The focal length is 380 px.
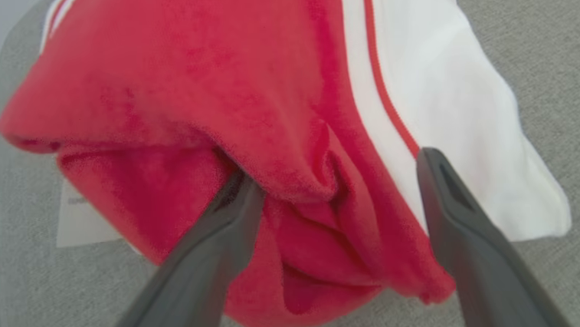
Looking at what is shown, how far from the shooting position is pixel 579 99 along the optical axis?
0.179 m

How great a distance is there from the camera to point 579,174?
161 millimetres

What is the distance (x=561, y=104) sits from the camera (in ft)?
0.587

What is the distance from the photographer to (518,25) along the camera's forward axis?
0.678 feet

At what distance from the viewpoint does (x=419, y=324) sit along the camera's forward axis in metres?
0.150

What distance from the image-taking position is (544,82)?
0.610 feet

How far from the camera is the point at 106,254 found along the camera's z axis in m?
0.180

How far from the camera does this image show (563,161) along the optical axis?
0.165 meters

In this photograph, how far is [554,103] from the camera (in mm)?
180
